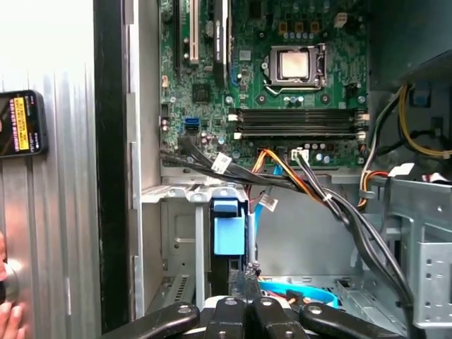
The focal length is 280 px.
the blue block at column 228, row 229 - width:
2.1 centimeters
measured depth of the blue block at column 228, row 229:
19.6 centimeters
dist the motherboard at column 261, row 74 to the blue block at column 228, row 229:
20.8 centimeters
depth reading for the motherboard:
32.9 centimeters
